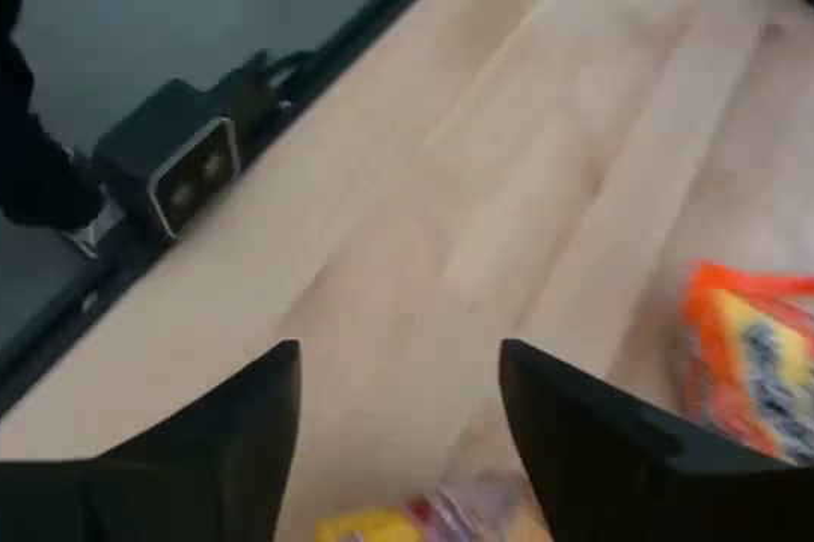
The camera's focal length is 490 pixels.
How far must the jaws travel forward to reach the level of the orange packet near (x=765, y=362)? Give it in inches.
3.2 inches
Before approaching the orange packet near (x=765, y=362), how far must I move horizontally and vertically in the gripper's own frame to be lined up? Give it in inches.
right by 6.2 inches / down by 2.0 inches
